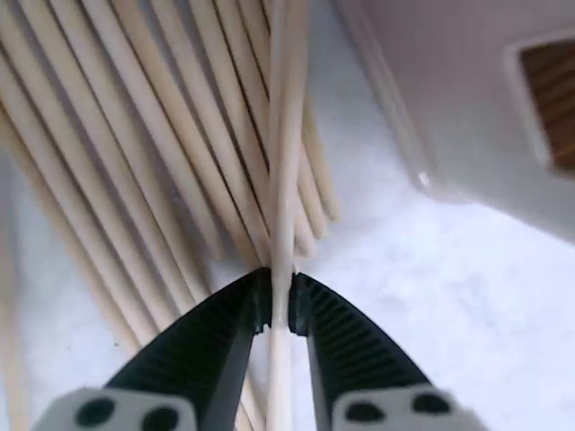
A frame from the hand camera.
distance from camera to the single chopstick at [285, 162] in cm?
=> 11.6 cm
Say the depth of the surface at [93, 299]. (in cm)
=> 12.5 cm
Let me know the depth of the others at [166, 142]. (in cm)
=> 10.9 cm
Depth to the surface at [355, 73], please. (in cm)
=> 11.9 cm
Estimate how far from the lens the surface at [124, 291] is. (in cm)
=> 12.5 cm
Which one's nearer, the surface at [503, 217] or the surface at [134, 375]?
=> the surface at [134, 375]
